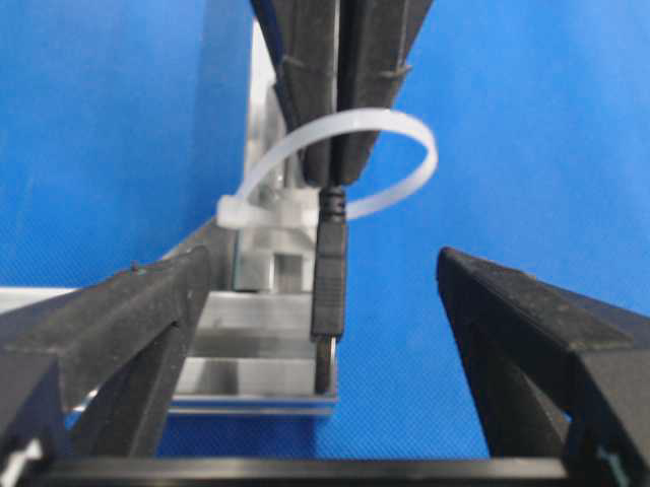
The estimated distance from the surface at [96, 162] to the surface at [101, 23] is 65 mm.
The range from the camera to the surface at [182, 152] is 234 mm.
The scene depth at the surface at [433, 62] is 258 mm.
The depth of the surface at [101, 23] is 257 mm.
The surface at [390, 46] lies at a distance from the surface at [433, 62] of about 131 mm.
The photo places the surface at [96, 162] at a depth of 230 mm.
